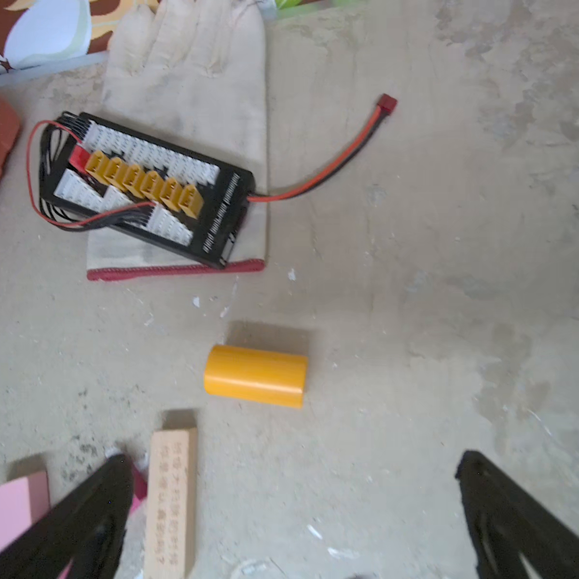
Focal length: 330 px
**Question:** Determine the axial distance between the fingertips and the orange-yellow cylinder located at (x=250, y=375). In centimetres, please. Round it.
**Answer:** About 9 cm, forward only.

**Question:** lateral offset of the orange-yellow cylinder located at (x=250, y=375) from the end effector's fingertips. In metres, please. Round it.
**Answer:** For the orange-yellow cylinder located at (x=250, y=375): 0.02 m left.

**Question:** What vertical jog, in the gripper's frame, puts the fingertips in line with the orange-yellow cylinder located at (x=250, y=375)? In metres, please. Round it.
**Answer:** The up/down move of the end effector in its own frame that lines it up with the orange-yellow cylinder located at (x=250, y=375) is 0.04 m down.

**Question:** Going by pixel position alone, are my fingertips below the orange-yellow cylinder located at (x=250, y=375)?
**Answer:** Yes.

